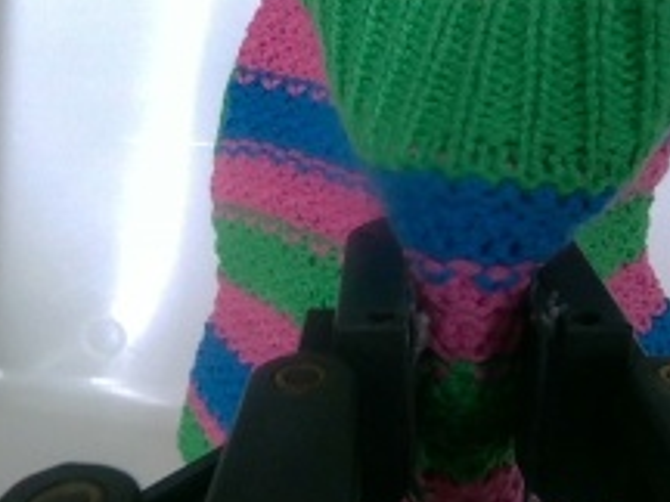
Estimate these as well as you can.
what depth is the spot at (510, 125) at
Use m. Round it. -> Looks like 0.08 m.
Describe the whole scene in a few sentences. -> A knitted item with pink, blue and green stripes and a ribbed green section is held between the black jaws of a gripper. Behind it is a shiny, smooth white surface with a bright reflection on the left.
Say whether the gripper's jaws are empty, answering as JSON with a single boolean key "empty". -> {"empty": false}
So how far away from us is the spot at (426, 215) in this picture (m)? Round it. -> 0.08 m, roughly.
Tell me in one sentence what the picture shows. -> The picture shows a black gripper pinching a striped knitted item in green, blue and pink against a glossy white background.
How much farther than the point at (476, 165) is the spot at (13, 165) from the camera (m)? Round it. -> 0.10 m farther.
